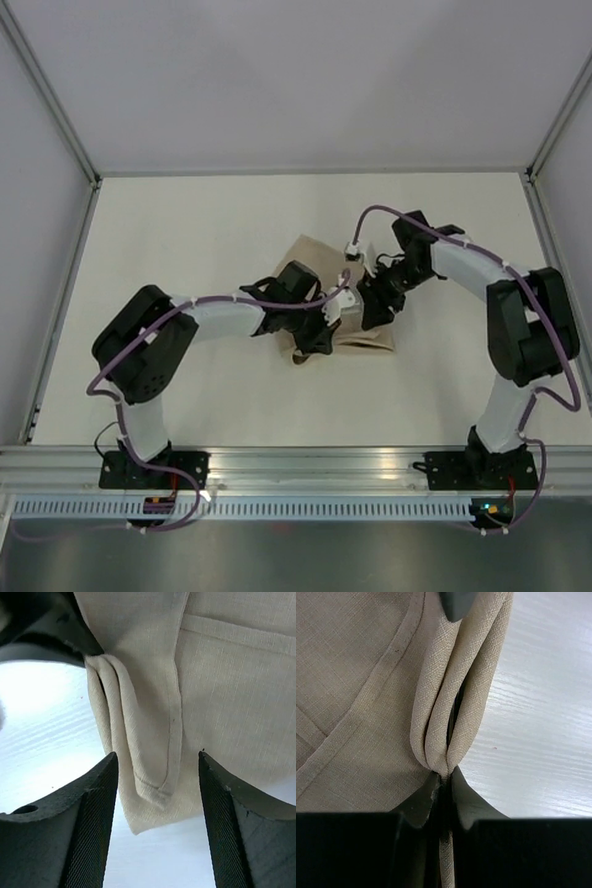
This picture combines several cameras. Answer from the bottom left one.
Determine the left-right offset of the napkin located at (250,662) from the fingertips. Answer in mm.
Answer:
To line the gripper up with the napkin located at (250,662), it needs to move 60 mm to the right.
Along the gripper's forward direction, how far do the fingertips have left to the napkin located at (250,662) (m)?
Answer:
Looking down the gripper's axis, the fingertips are behind the napkin located at (250,662) by 0.059 m.
